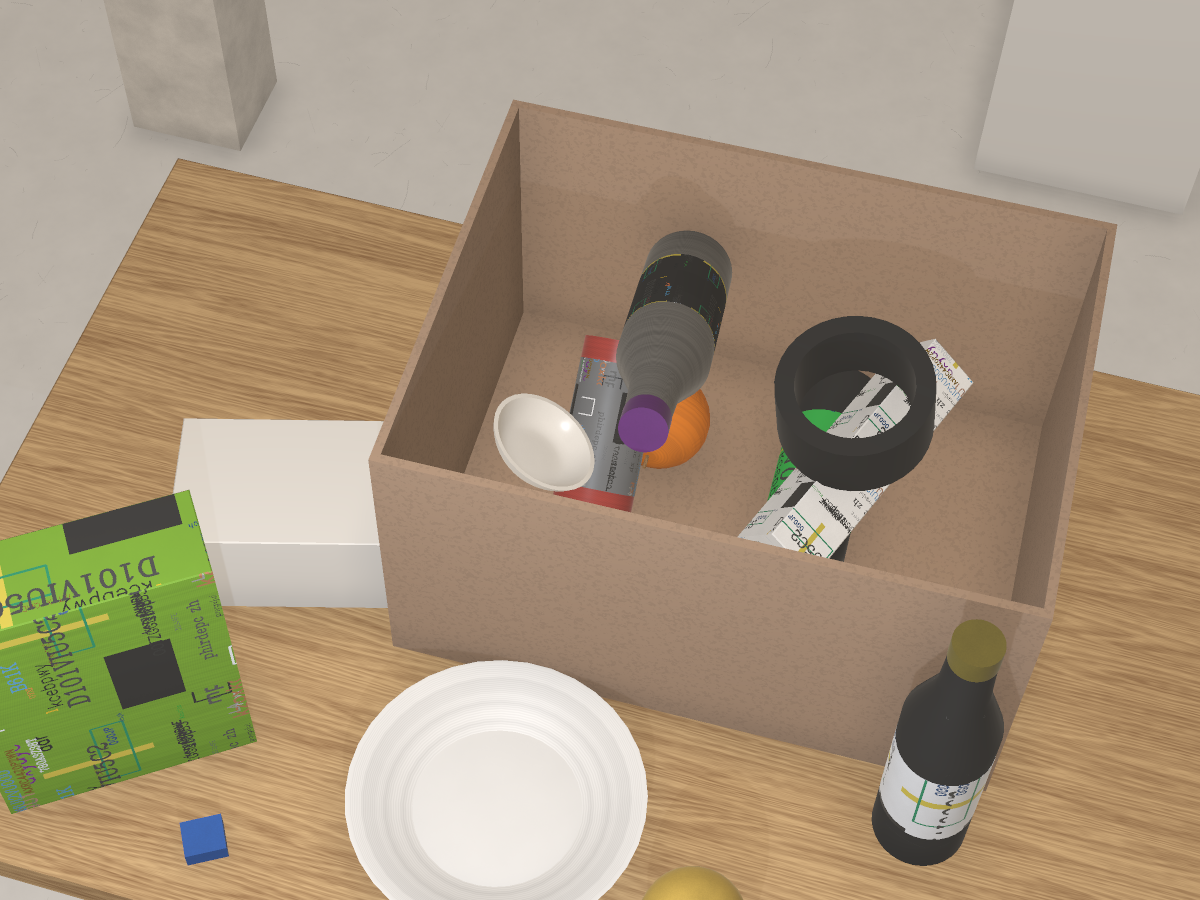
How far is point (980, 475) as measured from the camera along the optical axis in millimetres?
1471

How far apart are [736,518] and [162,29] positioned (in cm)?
137.3

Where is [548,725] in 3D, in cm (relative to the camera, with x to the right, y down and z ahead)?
(-3.3, 17.9, 134.8)

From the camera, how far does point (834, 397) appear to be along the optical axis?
1434mm

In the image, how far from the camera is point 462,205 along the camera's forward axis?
2.637 m

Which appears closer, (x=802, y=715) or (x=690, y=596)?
(x=690, y=596)

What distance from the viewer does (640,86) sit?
108.71 inches

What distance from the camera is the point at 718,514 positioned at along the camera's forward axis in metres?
1.449

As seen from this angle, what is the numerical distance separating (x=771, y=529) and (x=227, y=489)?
356 mm

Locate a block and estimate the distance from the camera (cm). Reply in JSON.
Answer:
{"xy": [204, 839], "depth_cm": 129.4}

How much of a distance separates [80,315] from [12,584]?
1415 millimetres

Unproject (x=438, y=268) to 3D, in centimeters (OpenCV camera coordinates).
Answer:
(-12.2, -13.8, 157.5)

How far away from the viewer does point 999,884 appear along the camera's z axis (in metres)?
1.299

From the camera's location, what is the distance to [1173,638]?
1.402 m

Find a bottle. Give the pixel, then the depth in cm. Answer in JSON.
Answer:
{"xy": [670, 333], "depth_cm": 128.2}

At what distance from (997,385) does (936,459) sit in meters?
0.068

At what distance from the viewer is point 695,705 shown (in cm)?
134.5

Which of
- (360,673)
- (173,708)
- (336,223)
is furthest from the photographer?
(336,223)

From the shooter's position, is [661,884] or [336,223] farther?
[336,223]
